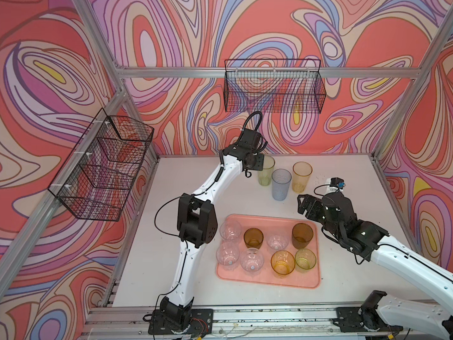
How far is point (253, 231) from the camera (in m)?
0.87
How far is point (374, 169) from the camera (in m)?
1.19
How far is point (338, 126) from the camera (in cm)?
114.6
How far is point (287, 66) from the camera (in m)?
0.93
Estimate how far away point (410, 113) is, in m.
1.01
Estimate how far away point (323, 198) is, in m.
0.60
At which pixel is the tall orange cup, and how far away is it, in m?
(302, 170), 0.989 m
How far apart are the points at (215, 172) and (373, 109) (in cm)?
83.0
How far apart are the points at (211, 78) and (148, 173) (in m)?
0.60
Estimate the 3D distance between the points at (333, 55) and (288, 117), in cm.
31.3
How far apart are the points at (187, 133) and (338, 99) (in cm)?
73.7
